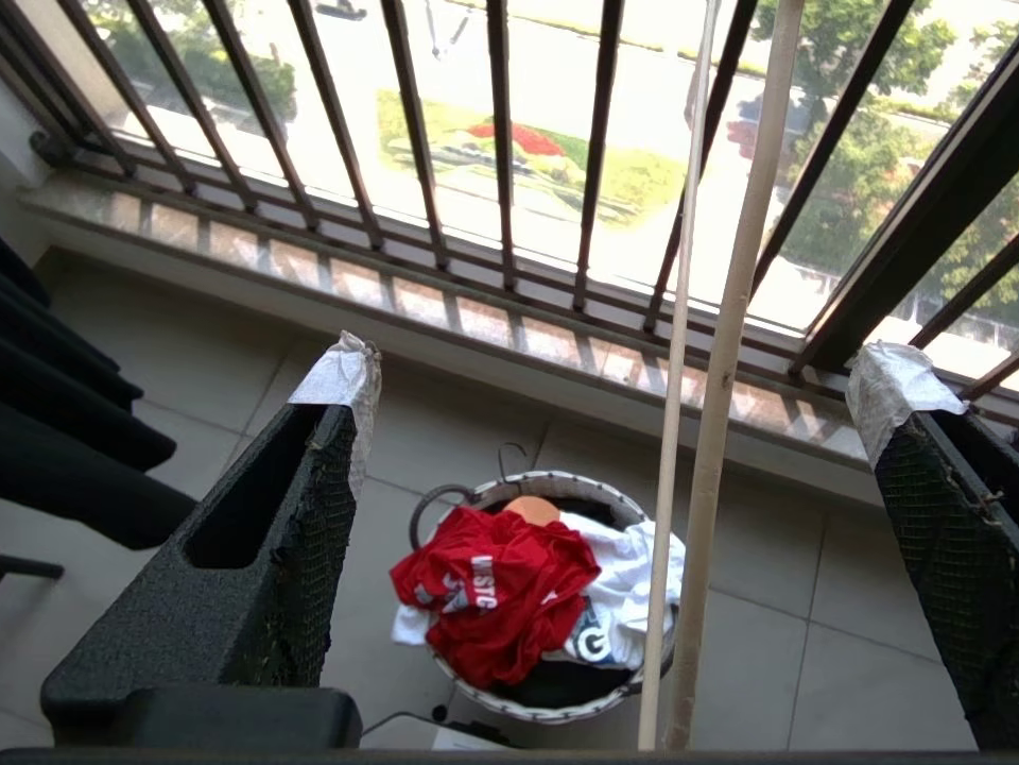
I'd like to know the width of the red garment at column 500, row 572. Answer in a sentence.
Answer:
My estimate is 9.5 inches.
